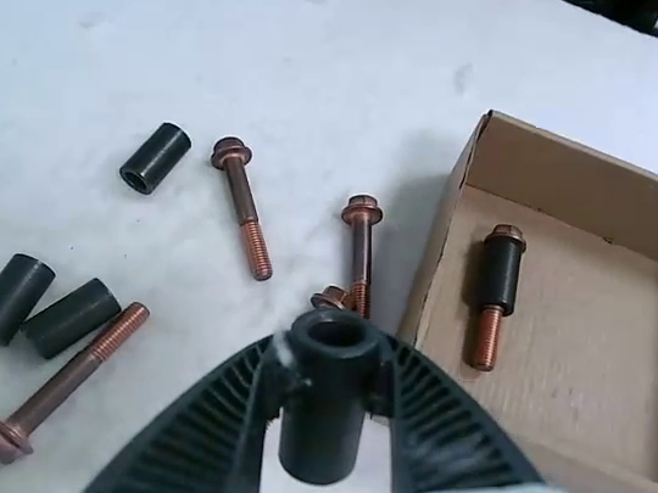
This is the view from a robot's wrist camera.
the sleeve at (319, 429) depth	12.4 cm.
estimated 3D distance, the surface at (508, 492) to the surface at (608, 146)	32.0 cm.
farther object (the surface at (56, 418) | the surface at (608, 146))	The surface at (608, 146).
